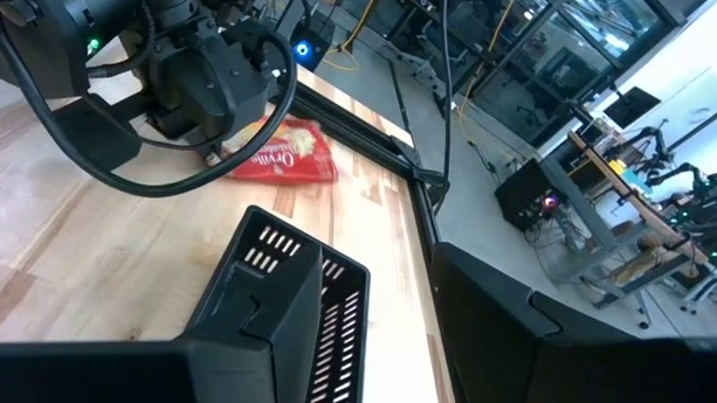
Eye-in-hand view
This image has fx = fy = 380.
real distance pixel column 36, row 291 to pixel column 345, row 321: 20 cm
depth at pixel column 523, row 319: 7 cm
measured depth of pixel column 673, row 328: 346 cm
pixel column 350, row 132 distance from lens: 57 cm
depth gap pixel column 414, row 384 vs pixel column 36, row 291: 12 cm
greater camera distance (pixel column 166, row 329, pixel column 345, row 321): pixel column 345, row 321
